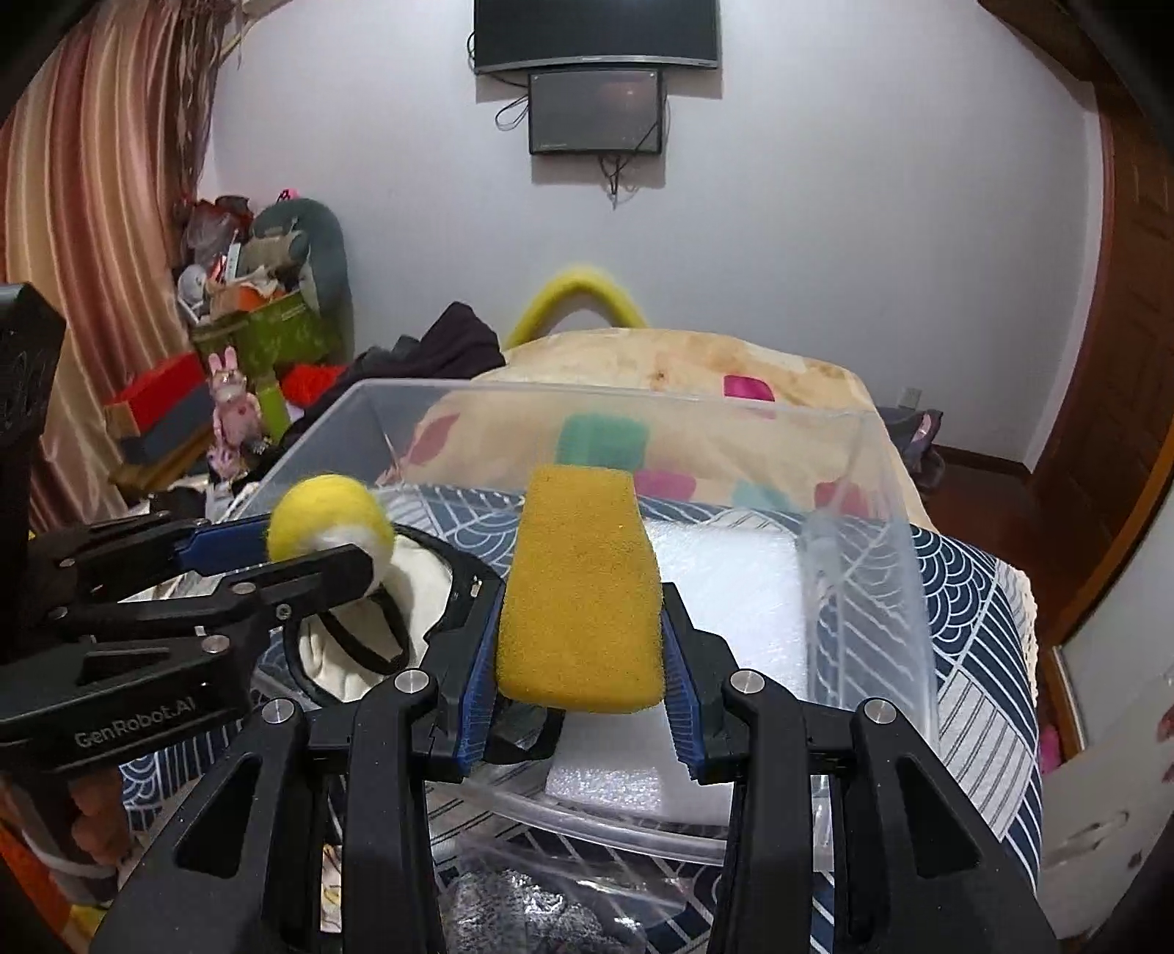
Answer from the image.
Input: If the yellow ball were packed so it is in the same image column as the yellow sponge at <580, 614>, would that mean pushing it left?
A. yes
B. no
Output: B
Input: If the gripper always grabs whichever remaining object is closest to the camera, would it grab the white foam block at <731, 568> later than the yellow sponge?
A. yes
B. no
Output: A
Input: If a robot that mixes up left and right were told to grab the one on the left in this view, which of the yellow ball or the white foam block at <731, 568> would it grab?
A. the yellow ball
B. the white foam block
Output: B
